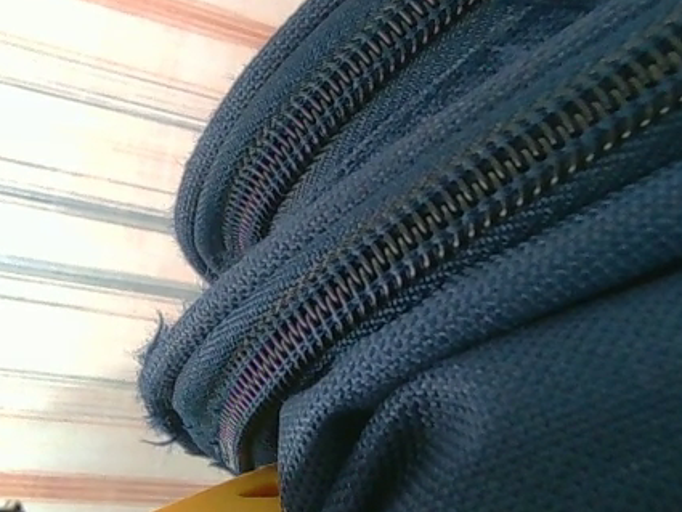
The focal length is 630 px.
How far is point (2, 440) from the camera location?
2.113 ft

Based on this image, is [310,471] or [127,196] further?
[127,196]

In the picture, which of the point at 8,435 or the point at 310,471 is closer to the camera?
the point at 310,471

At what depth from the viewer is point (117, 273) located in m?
0.67

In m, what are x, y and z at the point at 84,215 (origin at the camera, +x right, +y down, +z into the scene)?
(-0.270, -0.042, 0.656)

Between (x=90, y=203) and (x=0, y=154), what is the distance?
3.80 inches

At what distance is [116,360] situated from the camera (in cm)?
67.8

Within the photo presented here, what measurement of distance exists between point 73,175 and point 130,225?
0.08 metres

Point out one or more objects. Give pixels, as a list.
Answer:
- backpack (573, 360)

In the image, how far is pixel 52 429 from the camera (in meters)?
0.66

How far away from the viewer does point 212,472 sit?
726mm

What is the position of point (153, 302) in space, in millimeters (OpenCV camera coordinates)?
(-207, 51, 687)

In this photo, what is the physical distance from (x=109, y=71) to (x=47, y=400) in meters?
0.35

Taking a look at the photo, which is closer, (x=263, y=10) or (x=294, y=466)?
(x=294, y=466)

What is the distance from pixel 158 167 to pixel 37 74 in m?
0.15

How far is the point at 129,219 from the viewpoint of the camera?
2.205ft

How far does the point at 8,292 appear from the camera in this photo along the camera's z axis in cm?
63.5

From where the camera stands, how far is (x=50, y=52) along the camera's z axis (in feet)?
2.07
